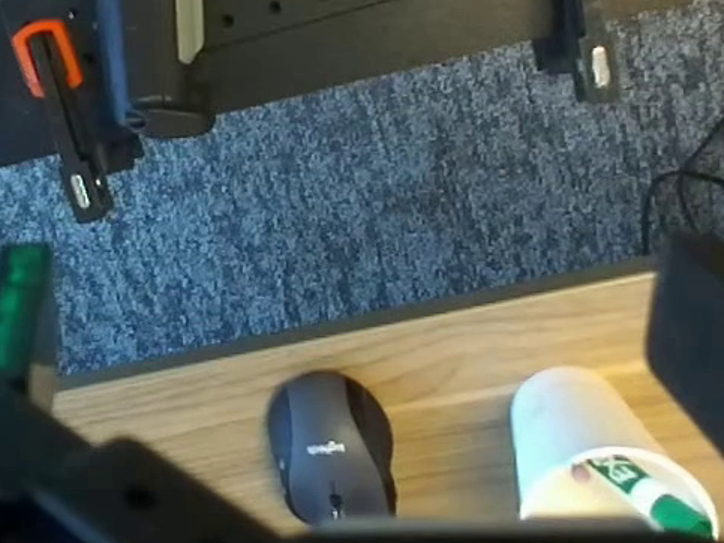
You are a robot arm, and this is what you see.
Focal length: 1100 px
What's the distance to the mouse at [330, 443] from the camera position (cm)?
approx. 62.7 centimeters
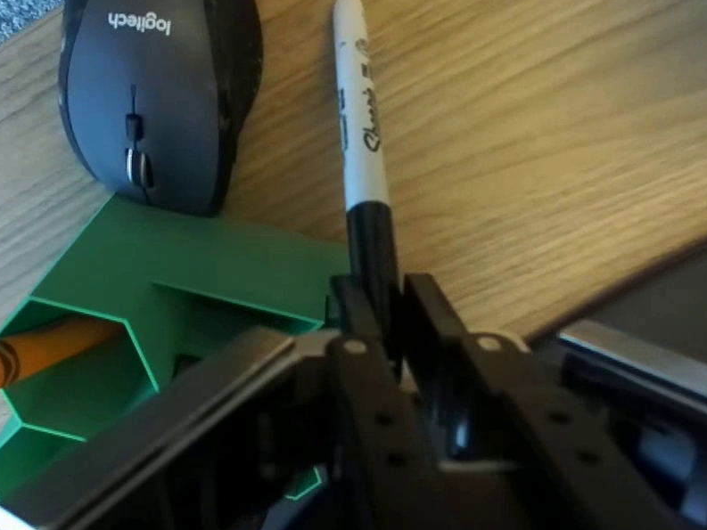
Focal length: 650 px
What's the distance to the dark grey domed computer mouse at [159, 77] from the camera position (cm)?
approx. 20.1 centimeters
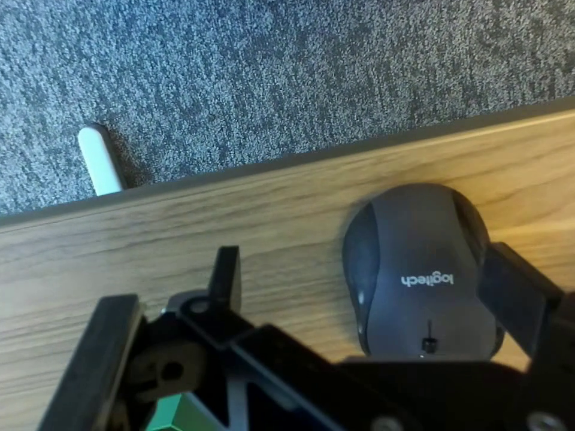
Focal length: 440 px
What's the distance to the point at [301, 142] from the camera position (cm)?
approx. 97.8 centimeters
